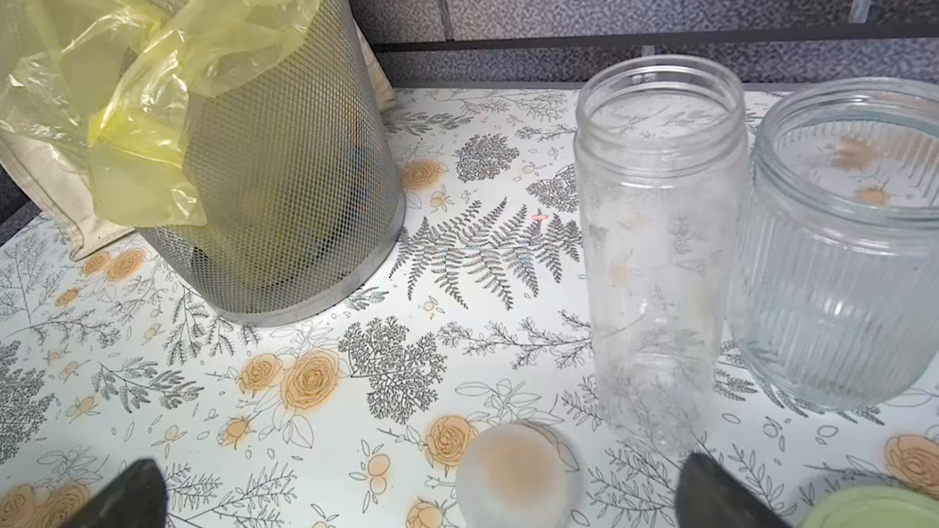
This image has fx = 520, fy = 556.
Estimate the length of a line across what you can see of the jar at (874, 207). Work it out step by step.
Real size ≈ 14.5 cm
Opposite edges: (810, 404), (916, 82)
Size in the image = √((916 − 810)² + (404 − 82)²) = 339 px
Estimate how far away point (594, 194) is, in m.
0.189
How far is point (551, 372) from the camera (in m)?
0.309
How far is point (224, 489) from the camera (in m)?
0.313
